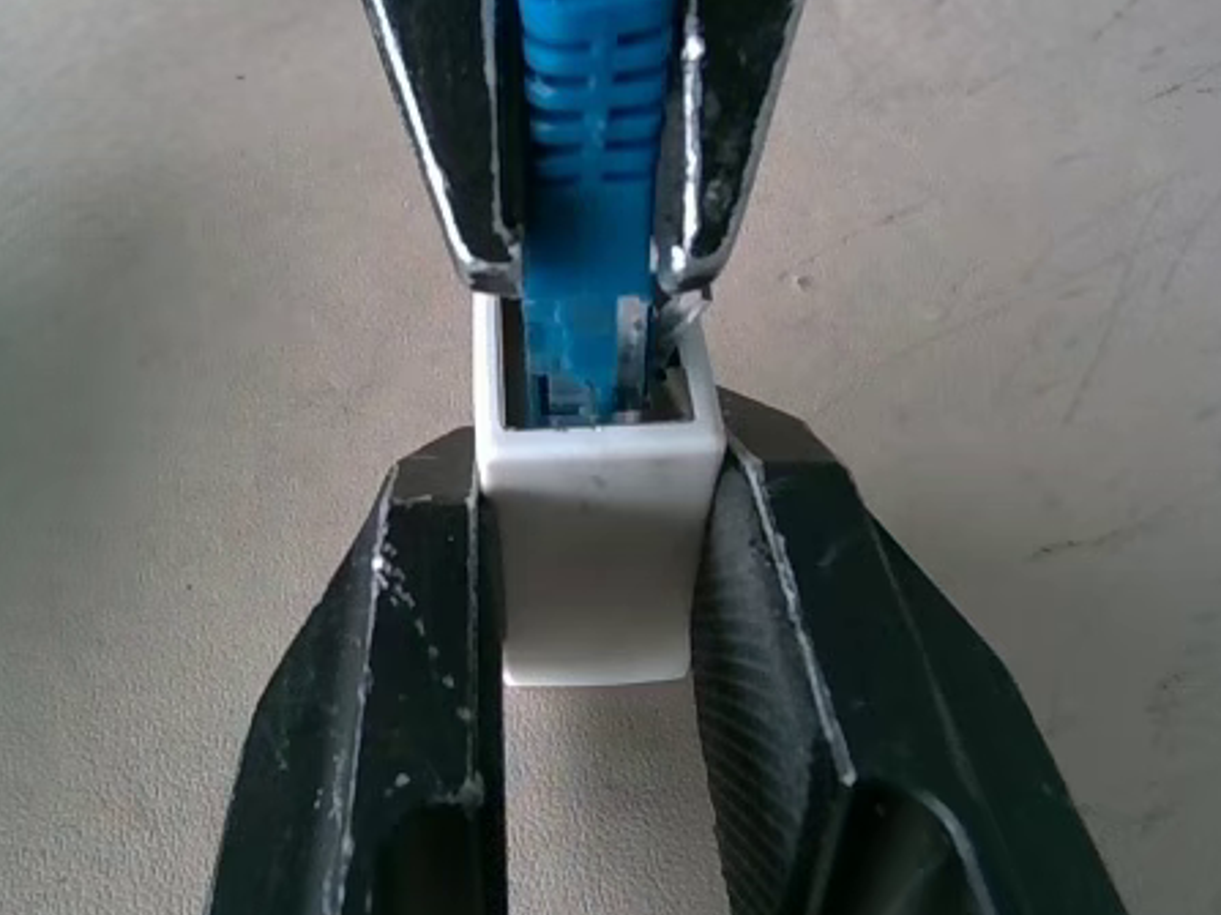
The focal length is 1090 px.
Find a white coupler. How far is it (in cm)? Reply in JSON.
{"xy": [588, 566], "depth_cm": 8.6}
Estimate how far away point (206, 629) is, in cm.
11.0
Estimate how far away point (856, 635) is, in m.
0.064
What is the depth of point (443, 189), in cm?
6.6
